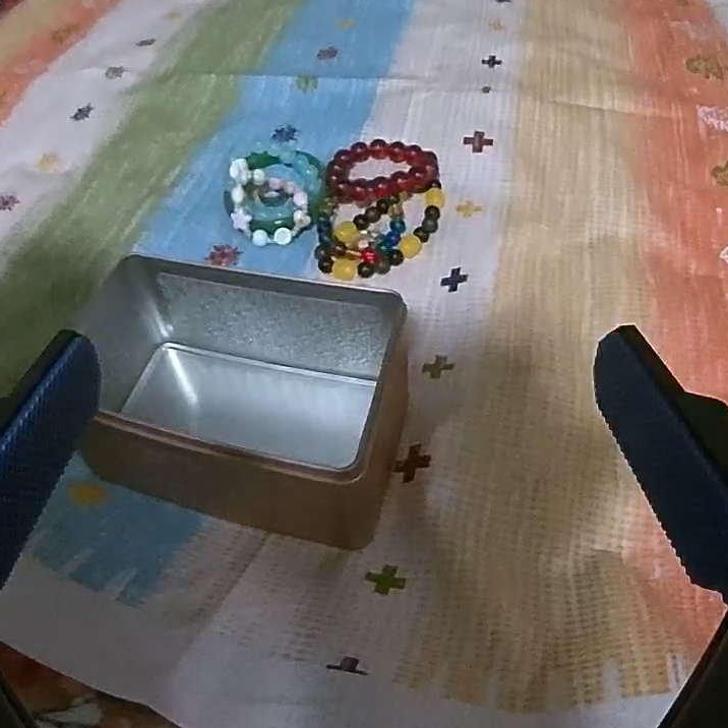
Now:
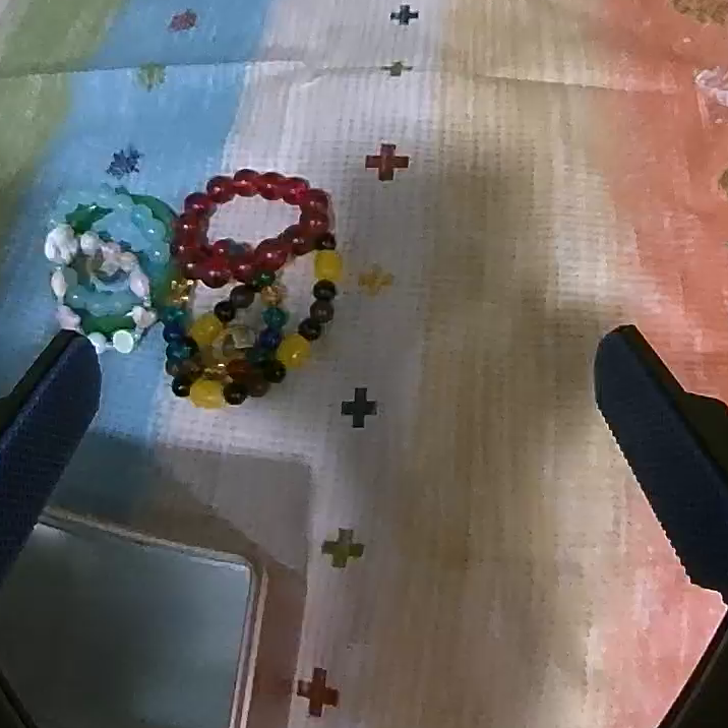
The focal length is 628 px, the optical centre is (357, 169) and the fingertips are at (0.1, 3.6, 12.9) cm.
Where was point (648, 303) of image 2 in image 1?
[656, 239]
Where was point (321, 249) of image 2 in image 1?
[430, 189]
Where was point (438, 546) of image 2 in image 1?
[509, 363]
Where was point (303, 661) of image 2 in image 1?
[404, 441]
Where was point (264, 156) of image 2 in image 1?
[392, 134]
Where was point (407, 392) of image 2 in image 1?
[488, 273]
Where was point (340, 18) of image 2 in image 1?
[446, 60]
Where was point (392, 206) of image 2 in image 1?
[481, 167]
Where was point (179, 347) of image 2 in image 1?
[328, 238]
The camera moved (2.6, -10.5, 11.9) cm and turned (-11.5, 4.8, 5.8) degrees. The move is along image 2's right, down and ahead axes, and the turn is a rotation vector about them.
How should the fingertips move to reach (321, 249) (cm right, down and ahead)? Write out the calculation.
Match in image 1: (430, 189)
Lens distortion: small
Corrected for the turn = (430, 189) rotated by (11.5, -4.8, -5.8) degrees = (373, 57)
Disparity in y = 57 - 249 = -192 px
Pixels from centre = 57 - 169 = -112 px
Depth = (focal length × move down - pixels from centre × move ahead) / disparity = (628 × (-10.5) - (-112) × 11.9) / (-192) = (-6594 - (-1332.8)) / (-192) = -5261.2 / (-192) = 27.4 cm
Right of the camera = (x - centre x) × depth / focal length = (321 - 357) × 27.4 / 628 = -1.6 cm
Down from the camera = (y - centre y) × depth / focal length = (249 - 169) × 27.4 / 628 = 3.5 cm
Offset = (right, down, depth) - fingertips = (-1.6, 3.5, 27.4) - (0.1, 3.6, 12.9) = (-1.7, -0.1, 14.5) cm
Would closing now pinch that exact spot? no
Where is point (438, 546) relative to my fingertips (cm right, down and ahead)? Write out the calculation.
Match in image 1: (509, 363)
Lens distortion: too large to triangulate
Estimated depth ≈ 19.5 cm
Right of the camera ≈ 2.9 cm
Down from the camera ≈ 13.6 cm
Offset = (right, down, depth) - fingertips = (2.9, 13.6, 19.5) - (0.1, 3.6, 12.9) = (2.8, 10.0, 6.6) cm
Would closing now pinch that exact spot? no
